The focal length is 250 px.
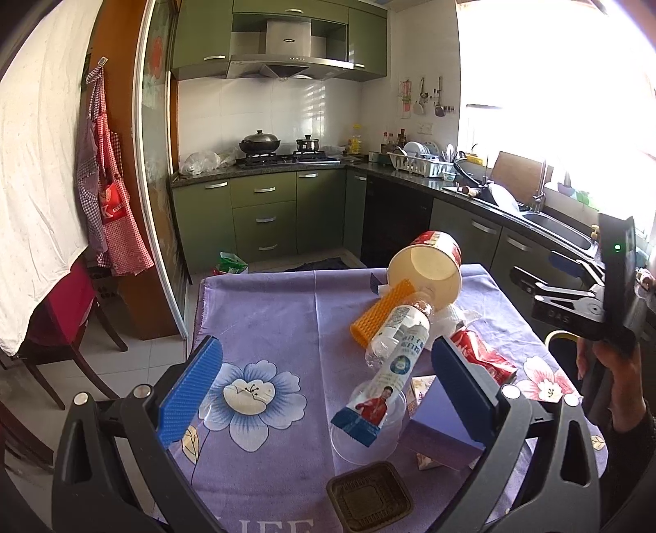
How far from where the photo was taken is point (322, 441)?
0.240 meters

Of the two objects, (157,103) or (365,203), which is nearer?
(157,103)

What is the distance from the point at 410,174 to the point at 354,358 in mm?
1449

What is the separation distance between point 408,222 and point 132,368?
1803mm

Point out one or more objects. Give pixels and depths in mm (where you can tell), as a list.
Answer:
- brown tray (369, 496)
- crushed red can (484, 355): 277 mm
- purple flowered cloth (267, 312): 439 mm
- purple box (441, 427): 162 mm
- clear plastic bottle (400, 328)
- tipped instant-noodle cup (427, 275): 393 mm

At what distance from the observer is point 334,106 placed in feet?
6.811

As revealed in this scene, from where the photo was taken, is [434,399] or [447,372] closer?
[447,372]

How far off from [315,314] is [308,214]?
1.549m

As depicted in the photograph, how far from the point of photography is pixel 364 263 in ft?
6.265

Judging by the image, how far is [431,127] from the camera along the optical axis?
162.3 cm

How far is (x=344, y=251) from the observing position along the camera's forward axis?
7.096 ft

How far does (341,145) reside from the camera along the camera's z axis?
2278 mm

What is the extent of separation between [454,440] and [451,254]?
28.7cm

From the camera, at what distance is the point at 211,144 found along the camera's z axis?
1.787 metres

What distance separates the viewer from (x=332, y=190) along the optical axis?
1.895 metres

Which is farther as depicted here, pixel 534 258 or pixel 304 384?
pixel 534 258

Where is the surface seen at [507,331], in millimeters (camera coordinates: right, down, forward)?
(352, 121, 385)

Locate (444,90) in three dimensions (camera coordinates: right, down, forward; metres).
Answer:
(0.890, -1.335, 1.387)
